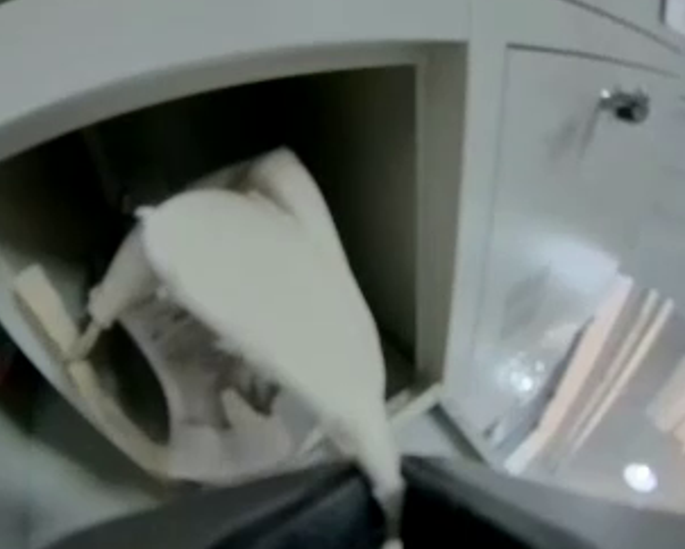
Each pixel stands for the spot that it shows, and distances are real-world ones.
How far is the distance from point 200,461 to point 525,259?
0.875 ft

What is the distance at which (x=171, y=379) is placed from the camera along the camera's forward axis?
19.2 cm

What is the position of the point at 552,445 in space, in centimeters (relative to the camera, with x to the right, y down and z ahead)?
(339.2, 285.2, 458.2)

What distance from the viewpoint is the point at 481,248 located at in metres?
0.203

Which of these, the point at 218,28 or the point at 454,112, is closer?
the point at 218,28

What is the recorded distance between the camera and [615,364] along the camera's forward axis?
353.8 centimetres

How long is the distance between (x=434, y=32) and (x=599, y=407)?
223.44 inches

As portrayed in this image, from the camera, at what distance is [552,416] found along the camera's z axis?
447.4 cm

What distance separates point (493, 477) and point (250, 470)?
0.556 ft

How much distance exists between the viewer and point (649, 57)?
218mm

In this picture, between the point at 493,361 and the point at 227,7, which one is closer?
the point at 227,7

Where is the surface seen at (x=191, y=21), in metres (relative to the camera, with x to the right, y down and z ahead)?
(-0.044, -0.070, 0.081)

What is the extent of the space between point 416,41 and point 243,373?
0.205 m

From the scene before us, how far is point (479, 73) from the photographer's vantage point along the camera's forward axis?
138mm

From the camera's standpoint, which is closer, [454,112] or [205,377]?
[454,112]

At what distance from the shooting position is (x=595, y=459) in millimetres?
4230

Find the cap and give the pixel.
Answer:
(257, 305)

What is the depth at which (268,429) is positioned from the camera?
8.16 inches
